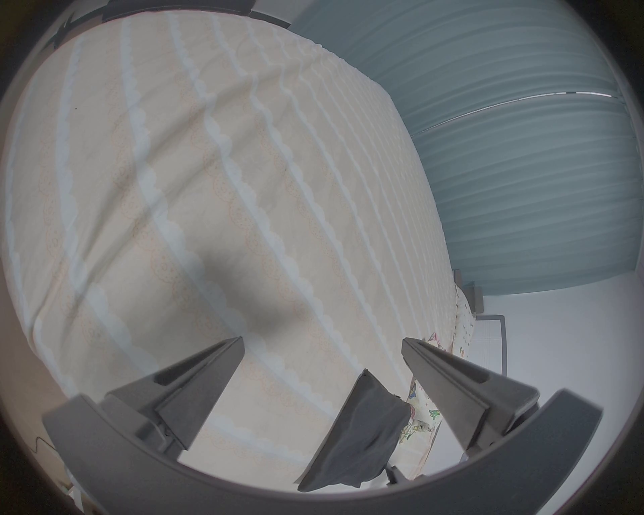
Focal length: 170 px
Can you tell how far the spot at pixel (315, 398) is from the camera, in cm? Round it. It's about 18 cm away.
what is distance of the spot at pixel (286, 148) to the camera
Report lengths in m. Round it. Its depth is about 0.19 m.
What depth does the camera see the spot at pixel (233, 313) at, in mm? 134 mm from the camera.
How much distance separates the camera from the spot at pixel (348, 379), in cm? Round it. Somewhere near 22 cm.
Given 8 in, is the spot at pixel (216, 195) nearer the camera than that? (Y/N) Y
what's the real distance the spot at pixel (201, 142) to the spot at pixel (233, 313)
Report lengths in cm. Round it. roughly 16 cm
